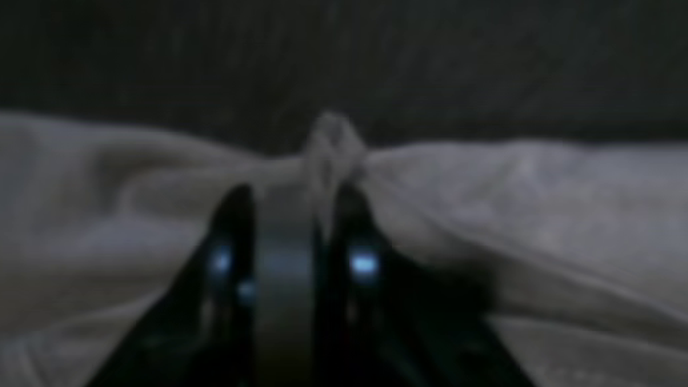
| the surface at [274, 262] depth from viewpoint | 9.2 centimeters |
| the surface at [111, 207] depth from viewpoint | 13.3 centimeters |
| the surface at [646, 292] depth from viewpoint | 13.2 centimeters |
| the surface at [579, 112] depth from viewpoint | 13.2 centimeters |
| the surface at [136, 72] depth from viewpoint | 13.6 centimeters |
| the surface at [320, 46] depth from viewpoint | 13.3 centimeters |
